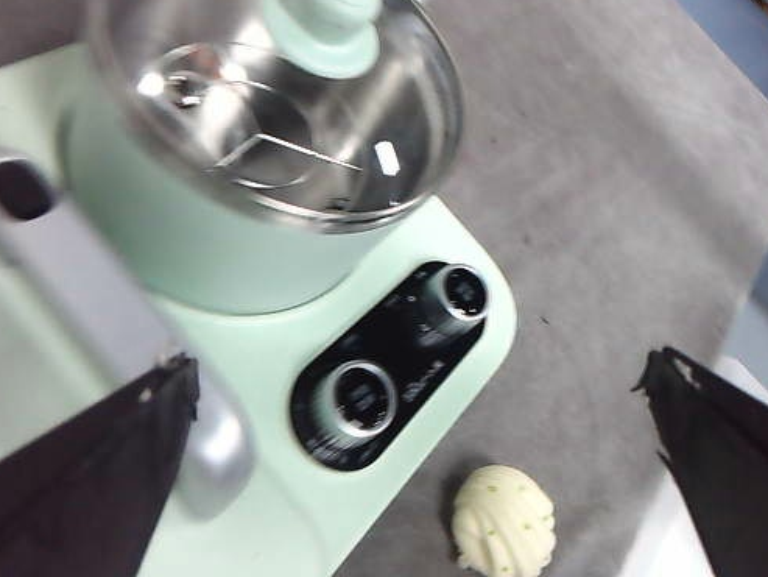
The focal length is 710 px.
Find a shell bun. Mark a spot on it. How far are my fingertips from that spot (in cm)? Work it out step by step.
Where the fingertips would meet: pixel (430, 373), depth ≈ 12.3 cm
Shell bun: pixel (502, 518), depth ≈ 35.5 cm
Ahead = object depth − fingertip depth = 35.5 − 12.3 = 23.2 cm
Right of the fingertips ≈ 3.8 cm
Down from the fingertips ≈ 12.8 cm
Distance = √(ahead² + right² + down²) = √(23.2² + 3.8² + 12.8²) = 26.8 cm
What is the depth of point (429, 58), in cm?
32.8
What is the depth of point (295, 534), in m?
0.251
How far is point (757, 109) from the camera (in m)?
0.820
